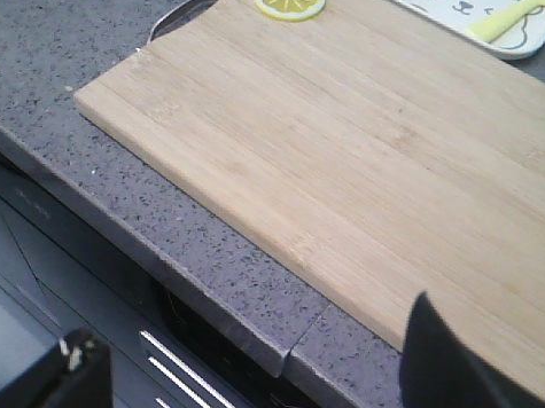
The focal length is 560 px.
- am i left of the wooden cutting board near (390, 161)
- Yes.
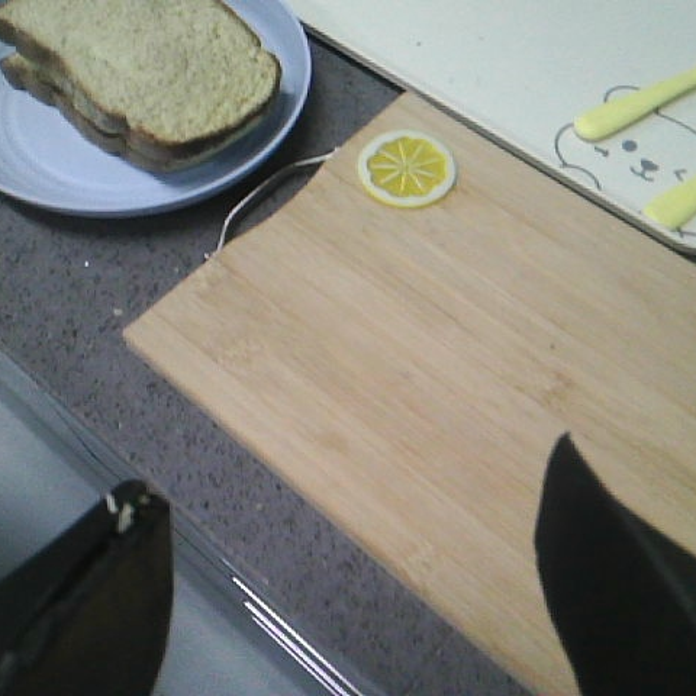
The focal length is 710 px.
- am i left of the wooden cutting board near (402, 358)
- Yes.
